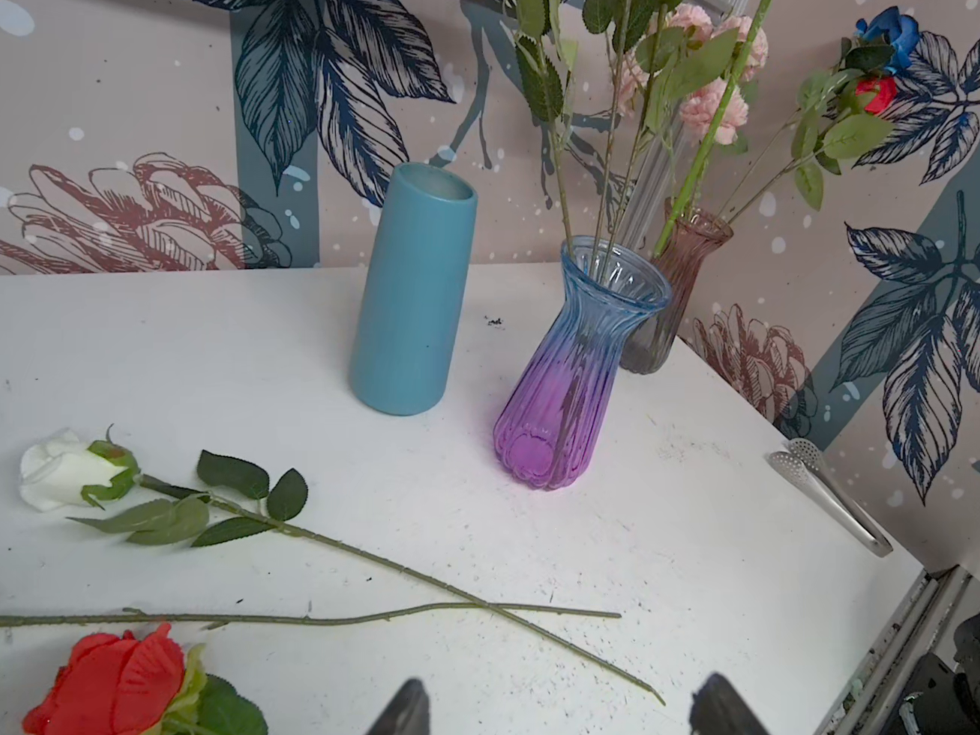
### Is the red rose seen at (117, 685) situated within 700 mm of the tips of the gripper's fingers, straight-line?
yes

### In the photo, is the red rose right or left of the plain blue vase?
left

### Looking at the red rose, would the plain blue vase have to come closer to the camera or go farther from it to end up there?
closer

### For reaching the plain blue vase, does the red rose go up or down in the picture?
up

